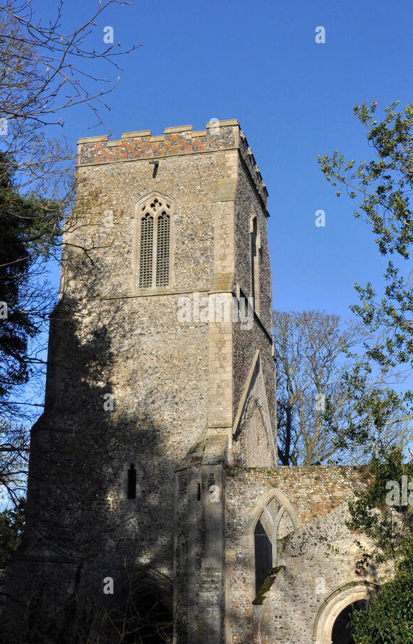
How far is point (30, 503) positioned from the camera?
21.2m

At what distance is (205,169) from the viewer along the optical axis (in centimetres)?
2345

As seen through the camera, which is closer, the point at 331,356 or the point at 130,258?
the point at 130,258

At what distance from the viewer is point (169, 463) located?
68.0 feet

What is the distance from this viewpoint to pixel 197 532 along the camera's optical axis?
60.7ft

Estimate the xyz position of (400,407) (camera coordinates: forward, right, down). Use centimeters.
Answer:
(1341, 312, 138)

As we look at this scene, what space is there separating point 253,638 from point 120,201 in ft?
41.4

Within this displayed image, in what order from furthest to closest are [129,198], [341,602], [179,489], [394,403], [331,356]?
1. [331,356]
2. [129,198]
3. [179,489]
4. [341,602]
5. [394,403]

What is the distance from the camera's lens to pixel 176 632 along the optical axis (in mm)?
18242

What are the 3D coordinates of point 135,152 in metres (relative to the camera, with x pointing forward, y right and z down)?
(24.11, -2.02, -4.83)

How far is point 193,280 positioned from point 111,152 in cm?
490

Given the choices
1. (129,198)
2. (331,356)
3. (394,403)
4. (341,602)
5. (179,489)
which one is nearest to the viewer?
(394,403)

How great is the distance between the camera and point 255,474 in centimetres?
1880

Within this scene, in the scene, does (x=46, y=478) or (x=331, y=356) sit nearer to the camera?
(x=46, y=478)

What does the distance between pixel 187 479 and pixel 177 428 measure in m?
2.00

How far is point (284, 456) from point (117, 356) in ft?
44.8

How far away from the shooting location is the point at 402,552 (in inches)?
551

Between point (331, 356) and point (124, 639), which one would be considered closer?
point (124, 639)

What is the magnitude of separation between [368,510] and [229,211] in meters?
9.43

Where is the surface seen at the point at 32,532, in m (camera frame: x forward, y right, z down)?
(20.70, -4.30, 5.22)

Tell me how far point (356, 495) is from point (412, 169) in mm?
6094

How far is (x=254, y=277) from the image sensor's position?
82.2 feet

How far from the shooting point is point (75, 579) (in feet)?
66.4
